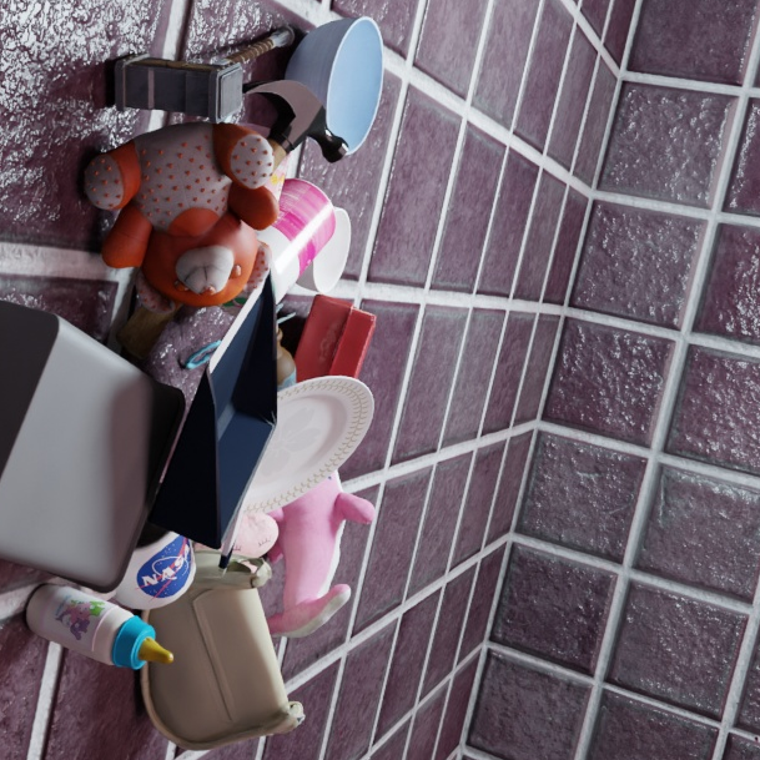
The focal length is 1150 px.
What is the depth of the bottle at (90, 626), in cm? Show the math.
Opposite edges: (27, 601), (173, 661)
Real size across the view ≈ 14.2 cm
Apparent size = √((173 - 27)² + (661 - 601)²) = 158 px
Distance = focal length · real size / apparent size = 1150 · 14.2 / 158 = 103.4 cm
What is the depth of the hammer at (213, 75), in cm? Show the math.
Opposite edges: (106, 75), (295, 39)
Real size across the view ≈ 18.2 cm
Apparent size = √((295 - 106)² + (75 - 39)²) = 192 px
Distance = focal length · real size / apparent size = 1150 · 18.2 / 192 = 109.0 cm
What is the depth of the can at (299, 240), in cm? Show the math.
Opposite edges: (286, 179), (285, 295)
Real size across the view ≈ 12.4 cm
Apparent size = √((286 - 285)² + (295 - 179)²) = 116 px
Distance = focal length · real size / apparent size = 1150 · 12.4 / 116 = 122.9 cm
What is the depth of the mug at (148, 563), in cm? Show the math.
Opposite edges: (187, 538), (120, 606)
Real size across the view ≈ 9.2 cm
Apparent size = √((187 - 120)² + (606 - 538)²) = 95 px
Distance = focal length · real size / apparent size = 1150 · 9.2 / 95 = 111.4 cm
